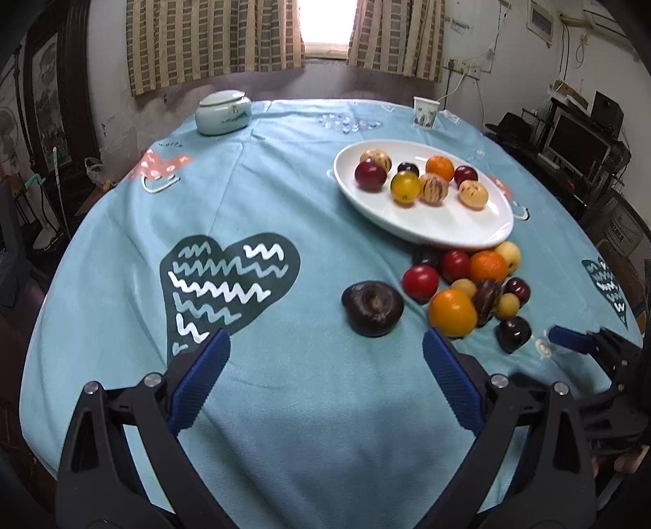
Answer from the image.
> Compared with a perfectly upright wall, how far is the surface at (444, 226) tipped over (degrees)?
90°
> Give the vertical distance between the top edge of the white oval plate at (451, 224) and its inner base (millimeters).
29 mm
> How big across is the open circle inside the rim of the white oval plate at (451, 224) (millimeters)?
247 mm
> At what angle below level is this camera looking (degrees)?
49°
